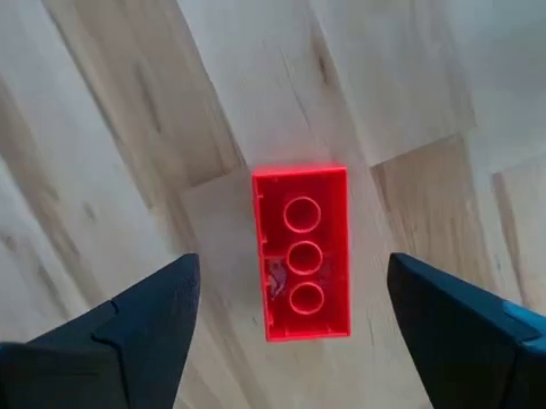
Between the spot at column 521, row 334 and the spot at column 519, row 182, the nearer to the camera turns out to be the spot at column 521, row 334.
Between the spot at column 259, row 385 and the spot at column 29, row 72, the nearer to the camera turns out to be the spot at column 29, row 72.
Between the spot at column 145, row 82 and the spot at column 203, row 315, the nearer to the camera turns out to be the spot at column 145, row 82.
